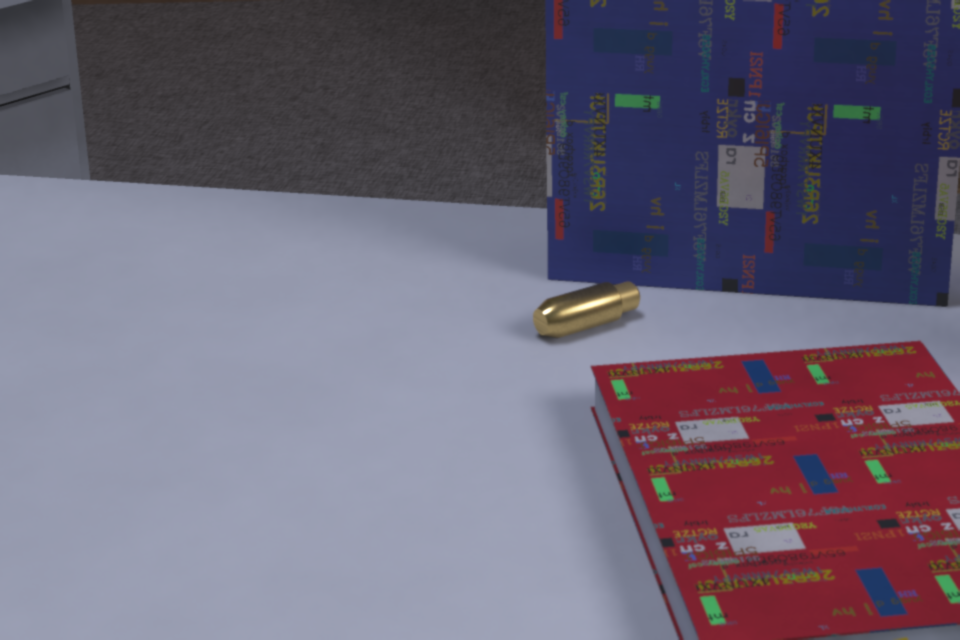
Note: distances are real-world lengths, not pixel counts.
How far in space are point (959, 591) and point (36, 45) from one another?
1.55 metres

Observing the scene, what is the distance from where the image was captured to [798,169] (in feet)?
3.23

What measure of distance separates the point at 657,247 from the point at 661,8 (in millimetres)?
120

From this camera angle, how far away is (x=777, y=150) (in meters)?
0.98

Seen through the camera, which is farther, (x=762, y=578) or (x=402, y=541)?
(x=402, y=541)

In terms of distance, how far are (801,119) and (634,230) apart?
0.324 feet

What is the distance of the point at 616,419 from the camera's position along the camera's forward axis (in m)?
0.86

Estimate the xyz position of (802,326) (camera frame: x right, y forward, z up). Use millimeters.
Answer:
(151, 984, -3)

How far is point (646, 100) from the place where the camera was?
987 mm

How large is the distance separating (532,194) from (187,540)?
2104 mm

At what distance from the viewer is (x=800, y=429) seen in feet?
2.78

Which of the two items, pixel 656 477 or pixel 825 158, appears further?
pixel 825 158

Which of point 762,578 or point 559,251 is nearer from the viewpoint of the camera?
point 762,578

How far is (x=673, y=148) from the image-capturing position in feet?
3.26

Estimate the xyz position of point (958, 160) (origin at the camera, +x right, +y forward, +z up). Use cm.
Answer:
(22.1, 96.8, 7.4)

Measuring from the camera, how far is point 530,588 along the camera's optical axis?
784 millimetres

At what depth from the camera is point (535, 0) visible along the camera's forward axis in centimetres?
374.0
